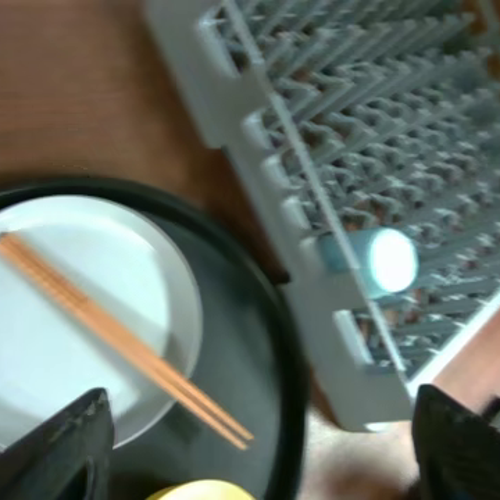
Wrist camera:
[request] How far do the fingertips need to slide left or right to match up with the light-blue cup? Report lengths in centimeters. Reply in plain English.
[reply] About 10.3 centimetres right.
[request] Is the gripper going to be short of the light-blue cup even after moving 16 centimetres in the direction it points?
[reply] Yes.
